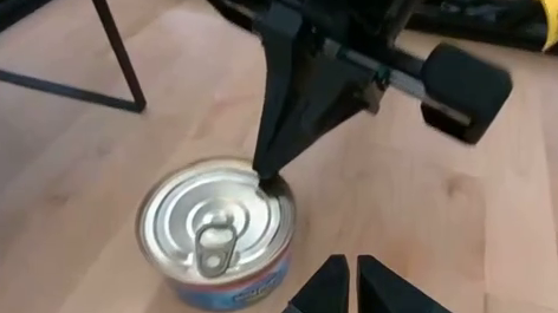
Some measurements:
**Question:** the plain-lidded tin broader than 5 cm
A) Yes
B) No
**Answer:** A

**Question:** Tell me the distance from the viewpoint to the plain-lidded tin.
A) 37 cm
B) 21 cm
C) 6 cm
D) 11 cm
**Answer:** B

